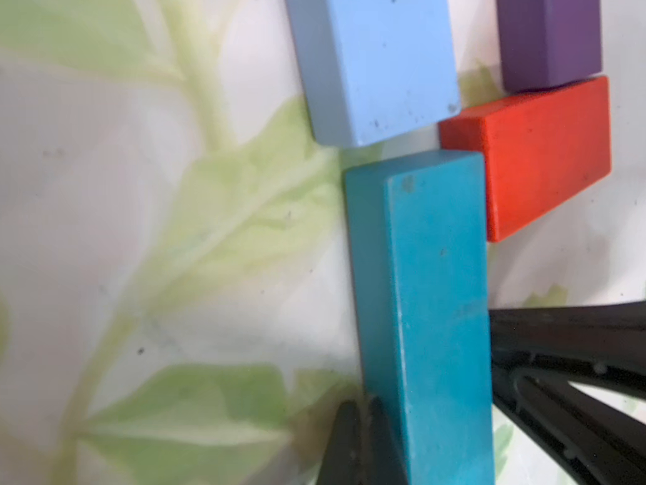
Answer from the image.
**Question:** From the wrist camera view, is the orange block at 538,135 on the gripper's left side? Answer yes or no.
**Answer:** no

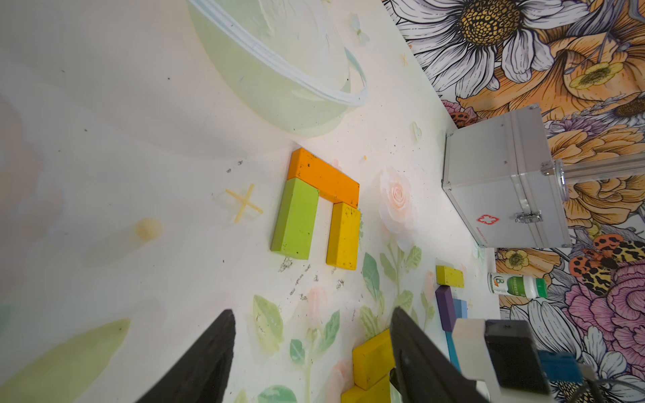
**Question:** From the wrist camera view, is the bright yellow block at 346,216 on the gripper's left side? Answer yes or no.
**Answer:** no

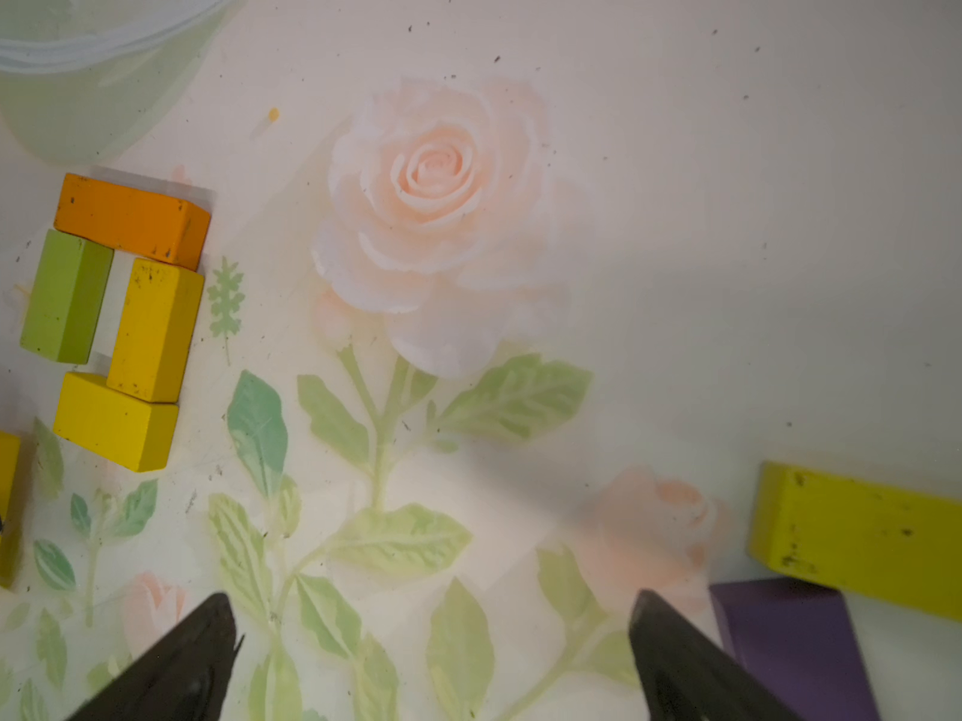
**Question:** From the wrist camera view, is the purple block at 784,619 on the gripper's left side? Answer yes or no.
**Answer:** no

